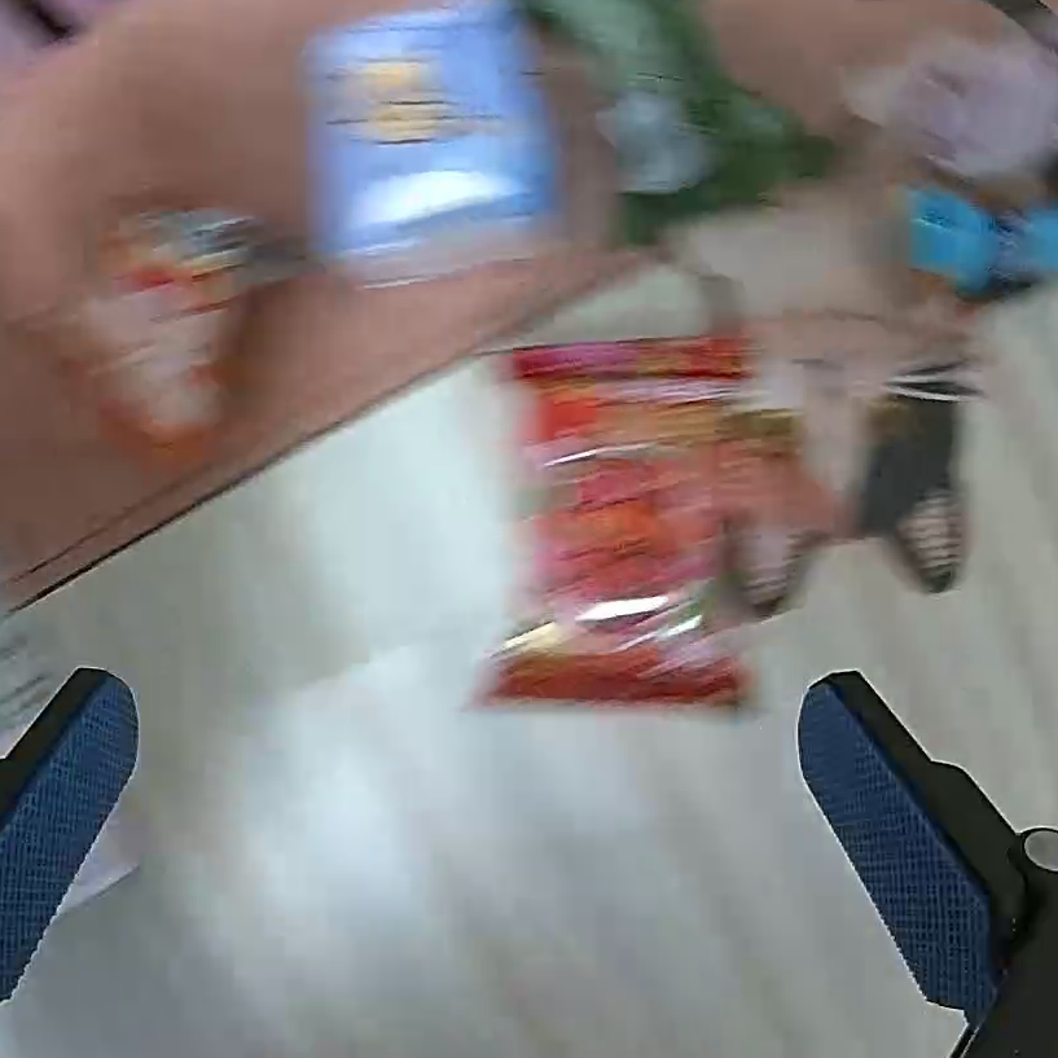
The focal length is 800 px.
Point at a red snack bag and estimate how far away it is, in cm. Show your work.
Position in the image: (626, 418)
Edges: (617, 702), (618, 342)
Apparent span = √((618 − 617)² + (702 − 342)²) = 360 px
True span ≈ 11.3 cm
Depth = focal length × true span / apparent span = 800 × 11.3 / 360 = 25.1 cm
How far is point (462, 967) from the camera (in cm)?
25.0
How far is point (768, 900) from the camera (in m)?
0.23
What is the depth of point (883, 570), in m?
0.24
